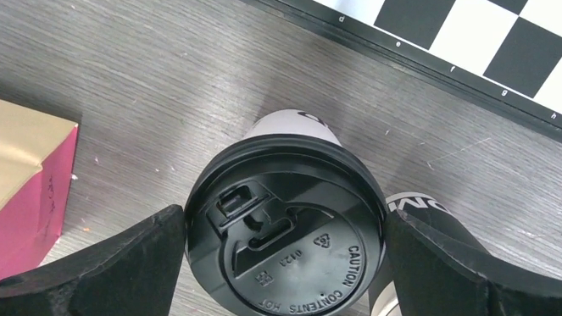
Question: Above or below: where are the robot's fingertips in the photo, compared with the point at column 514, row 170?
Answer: below

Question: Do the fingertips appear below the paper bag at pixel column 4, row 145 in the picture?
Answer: yes

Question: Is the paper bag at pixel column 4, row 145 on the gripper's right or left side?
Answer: left

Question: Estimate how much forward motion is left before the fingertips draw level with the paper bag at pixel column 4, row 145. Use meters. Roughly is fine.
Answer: 0.06 m

